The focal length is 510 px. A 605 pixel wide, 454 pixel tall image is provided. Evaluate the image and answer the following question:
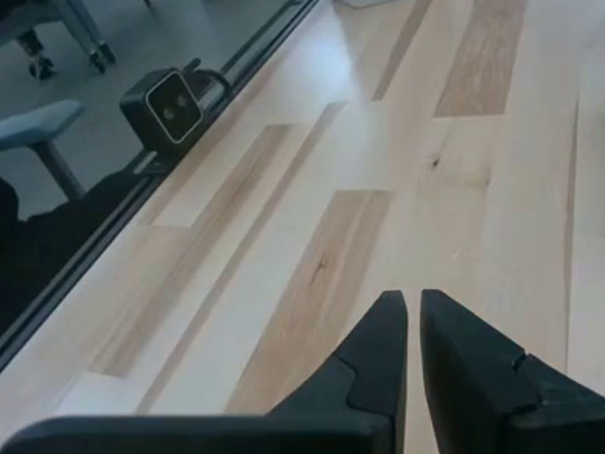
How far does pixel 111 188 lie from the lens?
0.399m

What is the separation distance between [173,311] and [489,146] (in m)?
0.200

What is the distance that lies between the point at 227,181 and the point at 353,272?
13.7cm

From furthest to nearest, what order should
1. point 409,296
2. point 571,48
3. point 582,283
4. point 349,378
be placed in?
point 571,48 → point 409,296 → point 582,283 → point 349,378

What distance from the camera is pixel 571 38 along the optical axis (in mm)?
346

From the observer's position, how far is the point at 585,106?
28.4 centimetres

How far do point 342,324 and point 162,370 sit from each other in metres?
0.089

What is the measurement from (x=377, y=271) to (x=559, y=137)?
5.25 inches

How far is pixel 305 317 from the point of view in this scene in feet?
0.794

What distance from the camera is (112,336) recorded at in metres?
0.278

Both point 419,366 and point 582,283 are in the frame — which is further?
point 582,283

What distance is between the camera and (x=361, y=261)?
25.6 cm

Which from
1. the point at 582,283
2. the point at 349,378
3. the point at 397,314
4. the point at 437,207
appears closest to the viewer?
the point at 349,378

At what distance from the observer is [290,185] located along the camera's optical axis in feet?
1.066

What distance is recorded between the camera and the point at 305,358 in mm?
226

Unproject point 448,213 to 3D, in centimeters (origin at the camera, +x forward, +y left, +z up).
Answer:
(26.0, -7.7, 0.7)

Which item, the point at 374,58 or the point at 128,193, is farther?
the point at 374,58

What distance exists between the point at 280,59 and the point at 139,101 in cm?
16.5

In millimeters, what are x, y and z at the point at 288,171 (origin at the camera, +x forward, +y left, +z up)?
(338, 8, 36)

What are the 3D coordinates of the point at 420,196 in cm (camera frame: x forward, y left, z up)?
(27.6, -6.6, 1.7)

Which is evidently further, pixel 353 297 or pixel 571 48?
pixel 571 48

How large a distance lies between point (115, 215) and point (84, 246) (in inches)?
1.17

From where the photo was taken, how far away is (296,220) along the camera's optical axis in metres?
0.297
